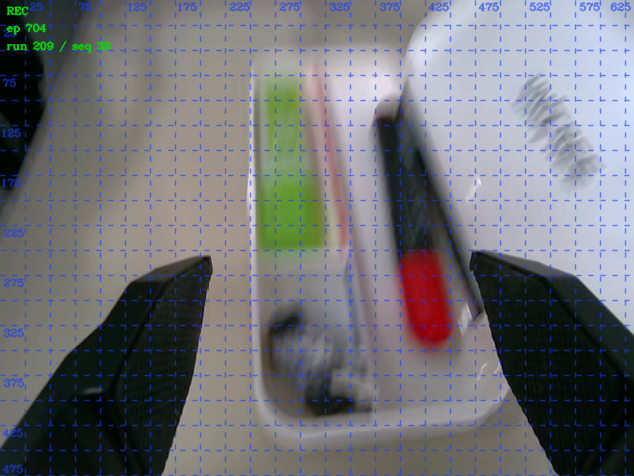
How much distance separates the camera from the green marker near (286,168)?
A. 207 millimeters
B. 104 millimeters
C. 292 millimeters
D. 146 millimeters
A.
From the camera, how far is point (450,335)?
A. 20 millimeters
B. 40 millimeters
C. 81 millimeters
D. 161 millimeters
D.
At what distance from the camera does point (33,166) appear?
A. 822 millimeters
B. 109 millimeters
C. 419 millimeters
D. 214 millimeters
D.
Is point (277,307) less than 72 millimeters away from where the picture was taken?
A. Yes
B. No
B.
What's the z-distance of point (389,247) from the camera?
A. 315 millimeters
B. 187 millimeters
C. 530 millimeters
B.
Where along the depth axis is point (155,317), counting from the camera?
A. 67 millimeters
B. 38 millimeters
A.
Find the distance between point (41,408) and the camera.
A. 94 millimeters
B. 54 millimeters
B.
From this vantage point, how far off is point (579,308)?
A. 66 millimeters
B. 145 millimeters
A.
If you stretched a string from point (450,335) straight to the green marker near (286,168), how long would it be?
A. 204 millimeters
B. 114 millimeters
B.
